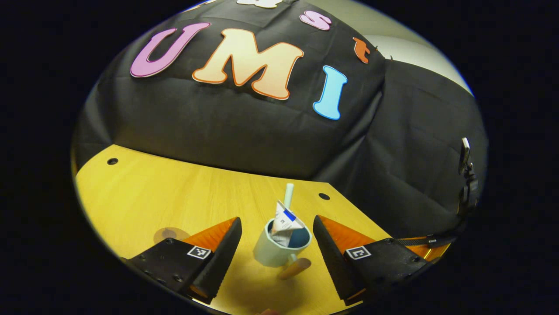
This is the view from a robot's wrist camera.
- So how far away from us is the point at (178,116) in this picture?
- 0.349m.
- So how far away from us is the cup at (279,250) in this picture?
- 0.155m.
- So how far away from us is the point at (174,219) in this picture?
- 0.209m.
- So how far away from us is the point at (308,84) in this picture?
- 0.464m.
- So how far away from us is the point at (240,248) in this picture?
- 0.213m.
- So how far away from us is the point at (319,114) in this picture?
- 0.545m.
